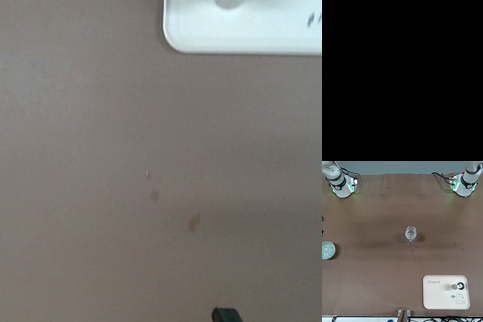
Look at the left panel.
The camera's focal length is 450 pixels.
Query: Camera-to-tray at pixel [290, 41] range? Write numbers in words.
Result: Six hundred eighteen millimetres.
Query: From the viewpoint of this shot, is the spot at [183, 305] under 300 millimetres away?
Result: No.
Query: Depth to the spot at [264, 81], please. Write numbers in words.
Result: Six hundred twenty-four millimetres.
